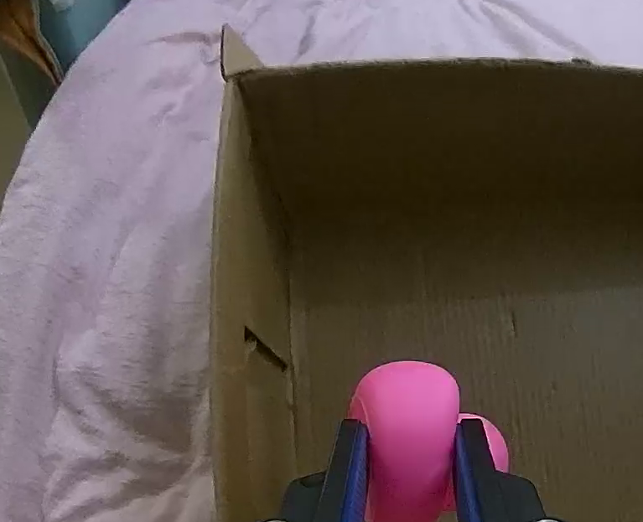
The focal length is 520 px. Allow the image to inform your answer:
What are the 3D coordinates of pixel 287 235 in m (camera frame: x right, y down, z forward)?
(-0.017, -0.013, 0.256)

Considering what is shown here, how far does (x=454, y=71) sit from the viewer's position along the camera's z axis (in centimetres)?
16.6

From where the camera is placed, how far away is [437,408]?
10.8 cm

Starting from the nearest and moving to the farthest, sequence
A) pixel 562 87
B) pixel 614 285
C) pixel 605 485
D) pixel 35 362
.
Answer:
pixel 562 87, pixel 605 485, pixel 614 285, pixel 35 362

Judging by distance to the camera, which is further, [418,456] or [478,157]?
[478,157]

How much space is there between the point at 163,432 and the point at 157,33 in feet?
1.239

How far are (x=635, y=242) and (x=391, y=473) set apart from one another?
20.9 centimetres

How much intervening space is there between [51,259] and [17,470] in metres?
0.134

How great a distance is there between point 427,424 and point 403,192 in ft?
0.509

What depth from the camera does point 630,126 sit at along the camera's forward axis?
18.5 cm

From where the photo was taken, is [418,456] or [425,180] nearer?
[418,456]

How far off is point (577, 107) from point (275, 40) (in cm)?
40.3

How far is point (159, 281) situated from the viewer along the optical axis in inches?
12.08

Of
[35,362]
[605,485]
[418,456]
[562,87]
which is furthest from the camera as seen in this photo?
[35,362]

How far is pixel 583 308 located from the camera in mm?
228

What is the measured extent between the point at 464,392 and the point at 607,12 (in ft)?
2.135

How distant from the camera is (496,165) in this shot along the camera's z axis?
21.9 centimetres

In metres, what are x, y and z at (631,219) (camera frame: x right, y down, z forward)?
(0.165, -0.025, 0.241)

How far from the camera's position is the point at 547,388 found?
216mm

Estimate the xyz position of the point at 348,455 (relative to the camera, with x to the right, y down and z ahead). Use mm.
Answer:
(4, 38, 95)

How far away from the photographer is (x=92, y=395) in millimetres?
262

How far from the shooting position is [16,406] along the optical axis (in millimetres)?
261

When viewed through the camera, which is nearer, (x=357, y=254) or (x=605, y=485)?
(x=605, y=485)
